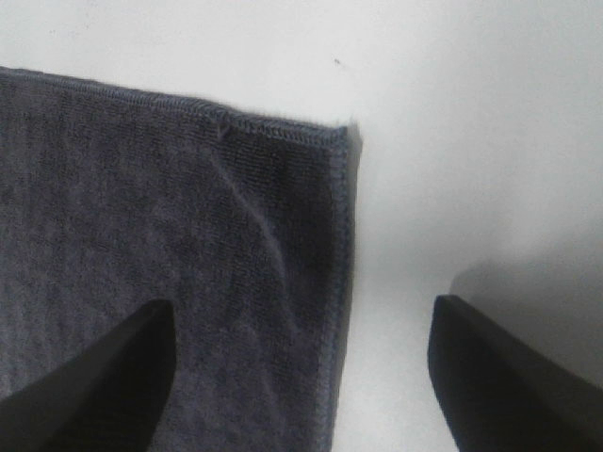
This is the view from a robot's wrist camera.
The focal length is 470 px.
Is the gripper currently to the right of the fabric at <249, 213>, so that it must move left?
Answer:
yes
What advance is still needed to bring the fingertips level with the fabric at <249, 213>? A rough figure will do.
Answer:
approximately 5 cm
